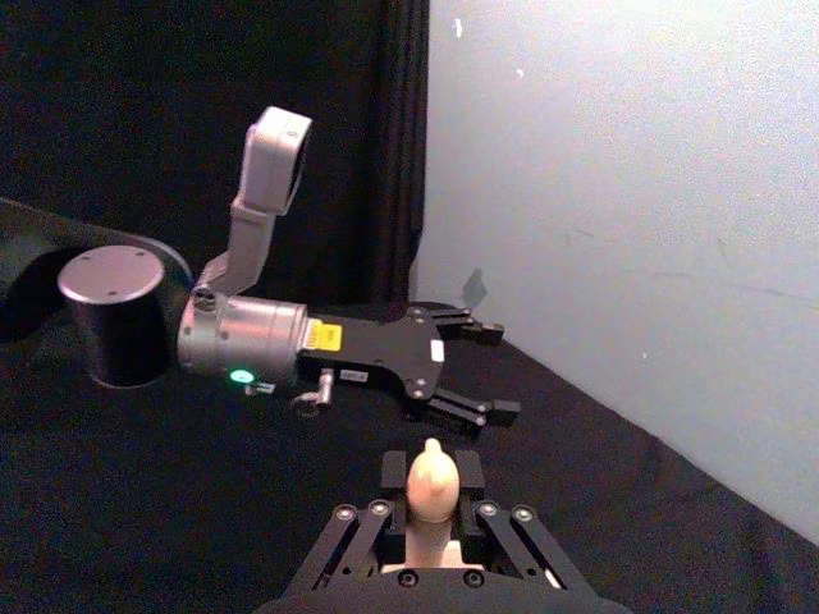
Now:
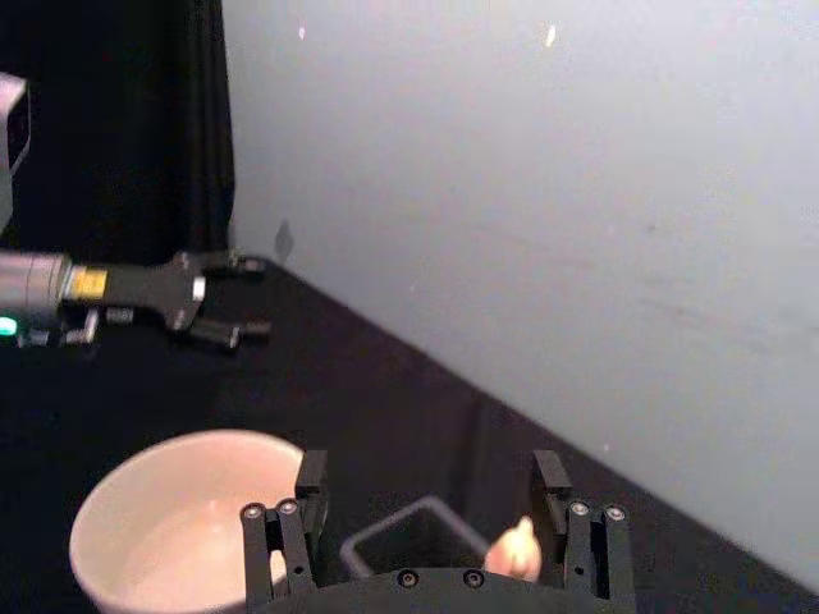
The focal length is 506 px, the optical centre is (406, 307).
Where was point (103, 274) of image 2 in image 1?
[338, 329]
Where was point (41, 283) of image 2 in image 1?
[282, 335]
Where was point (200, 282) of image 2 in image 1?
[438, 345]
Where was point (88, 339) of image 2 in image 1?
[324, 399]
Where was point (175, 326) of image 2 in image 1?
[416, 395]
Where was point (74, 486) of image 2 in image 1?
[285, 562]
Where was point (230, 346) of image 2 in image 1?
[477, 424]
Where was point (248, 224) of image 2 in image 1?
[434, 269]
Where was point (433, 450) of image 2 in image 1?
[708, 590]
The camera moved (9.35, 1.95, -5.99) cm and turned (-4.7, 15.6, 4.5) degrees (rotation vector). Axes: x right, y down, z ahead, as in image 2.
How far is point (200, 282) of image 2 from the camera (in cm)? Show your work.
Same point in image 1: (438, 345)
Lens distortion: small
Without the rotation = (438, 345) rotated by (4.7, -15.6, -4.5) degrees = (300, 306)
Disparity in x = 300 - 200 = 100 px
Pixels from centre = 300 - 406 = -106 px
Depth = (focal length × move right - pixels from centre × move ahead) / disparity = (506 × 9.35 - (-106) × (-5.99)) / 100 = (4731.1 - 634.94) / 100 = 4096.16 / 100 = 41.0 cm
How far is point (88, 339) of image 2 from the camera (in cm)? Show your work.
Same point in image 1: (324, 399)
Lens distortion: small
Without the rotation = (324, 399) rotated by (4.7, -15.6, -4.5) degrees = (181, 375)
Disparity in x = 181 - 88 = 93 px
Pixels from centre = 181 - 406 = -225 px
Depth = (focal length × move right - pixels from centre × move ahead) / disparity = (506 × 9.35 - (-225) × (-5.99)) / 93 = (4731.1 - 1347.75) / 93 = 3383.35 / 93 = 36.4 cm
